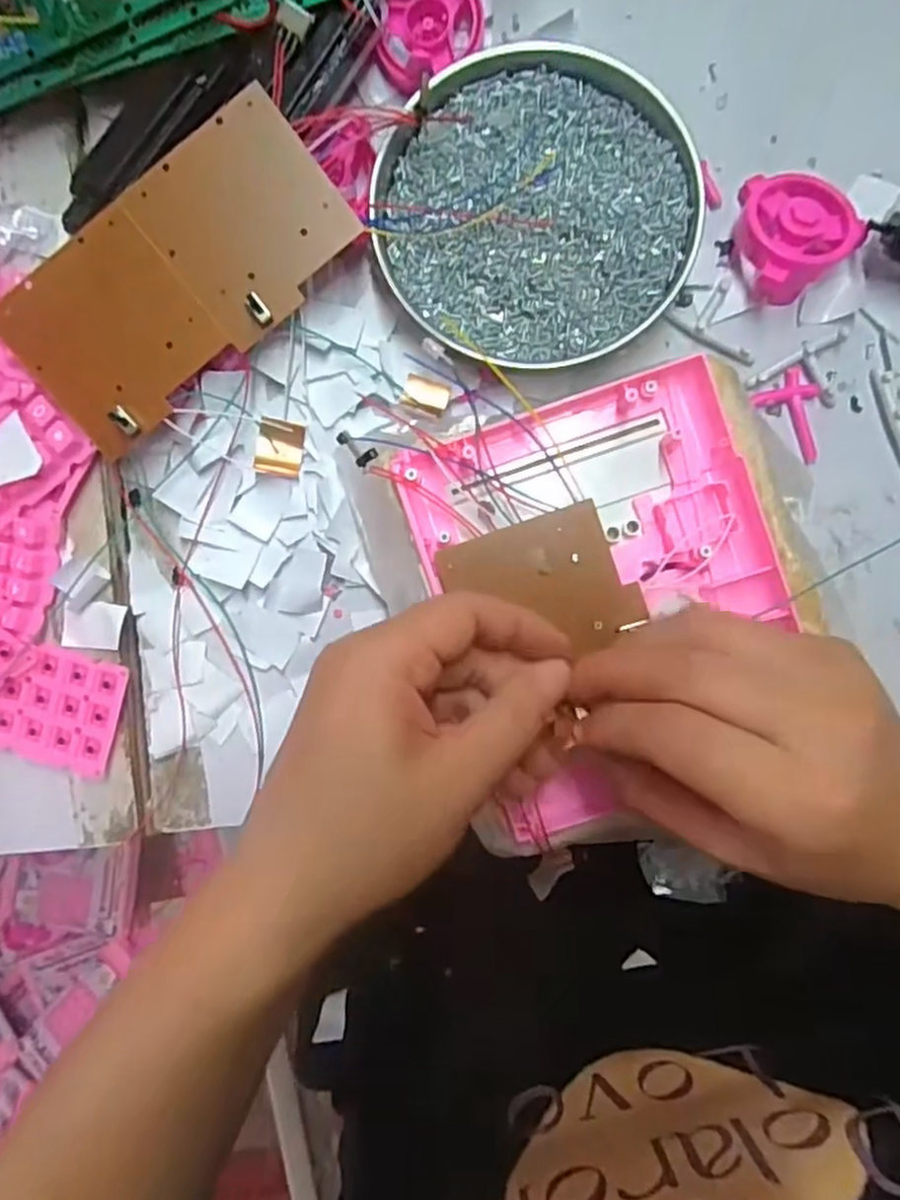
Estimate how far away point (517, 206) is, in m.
0.30
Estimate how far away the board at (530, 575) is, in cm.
28.7
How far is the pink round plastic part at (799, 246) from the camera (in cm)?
30.6
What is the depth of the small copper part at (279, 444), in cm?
32.1
